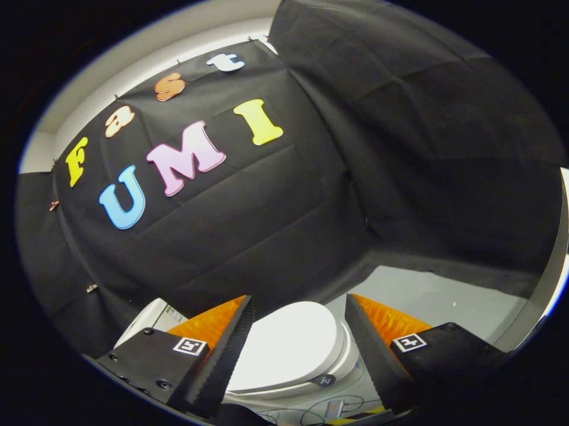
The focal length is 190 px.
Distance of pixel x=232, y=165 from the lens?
0.897 m

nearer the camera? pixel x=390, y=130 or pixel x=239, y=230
Pixel x=390, y=130

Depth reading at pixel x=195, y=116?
0.820 m

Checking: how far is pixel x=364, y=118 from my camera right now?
0.715 m

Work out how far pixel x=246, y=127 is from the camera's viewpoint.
0.894 m

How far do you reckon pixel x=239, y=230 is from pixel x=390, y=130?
0.889 m

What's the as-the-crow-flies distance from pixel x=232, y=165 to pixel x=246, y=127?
0.253 m

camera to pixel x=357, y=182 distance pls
1.012 m

